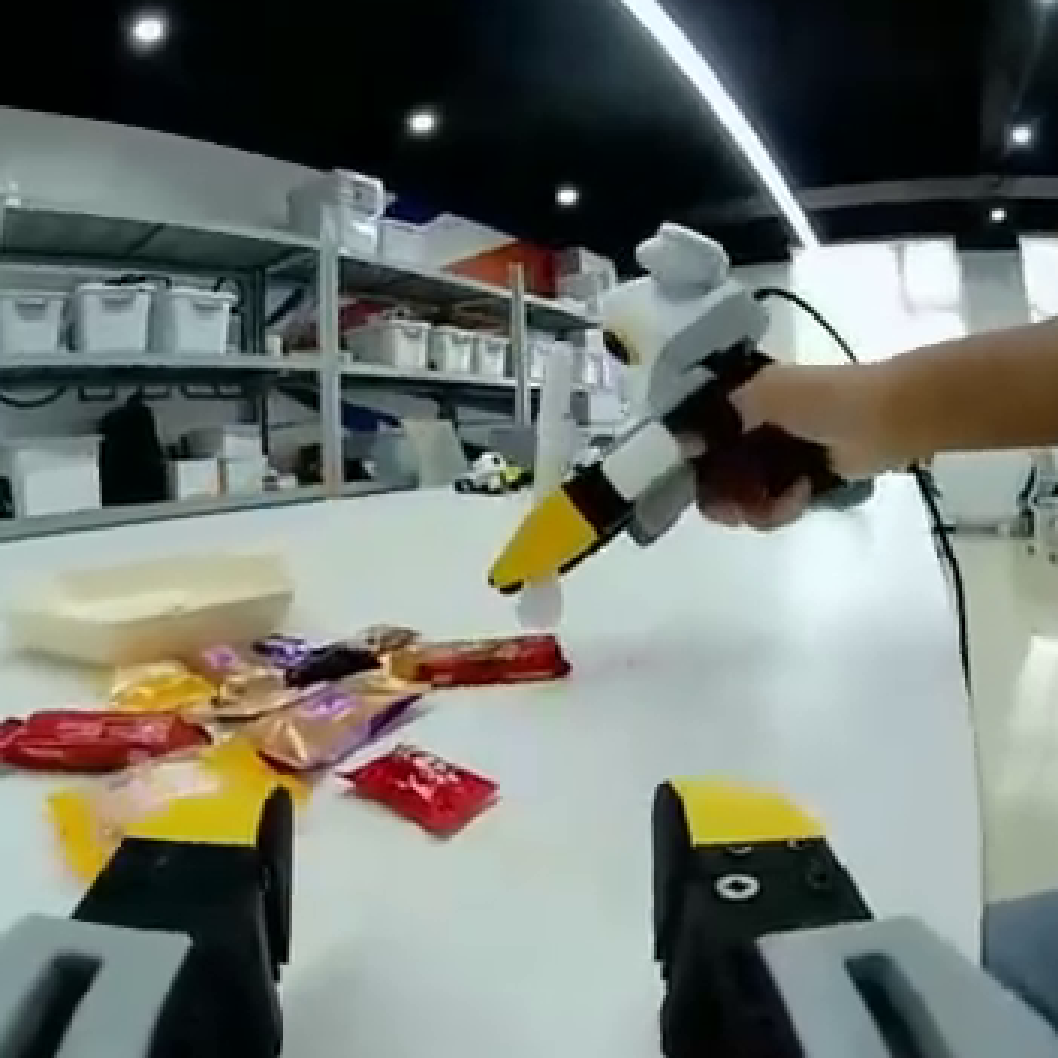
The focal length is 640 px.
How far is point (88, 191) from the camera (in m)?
2.28
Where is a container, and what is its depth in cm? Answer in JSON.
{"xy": [107, 311], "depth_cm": 193.0}
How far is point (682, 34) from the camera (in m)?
1.93
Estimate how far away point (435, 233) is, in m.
3.92
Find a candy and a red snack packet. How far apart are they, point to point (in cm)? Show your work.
Candy: at (522, 658), depth ≈ 29.8 cm
Red snack packet: at (435, 794), depth ≈ 17.9 cm
Gap across the image ≈ 3.8 cm
Depth gap = 29.8 - 17.9 = 11.9 cm
Total distance = sqrt(gap across the image^2 + depth gap^2) = sqrt(3.8^2 + 11.9^2) = 12.5 cm
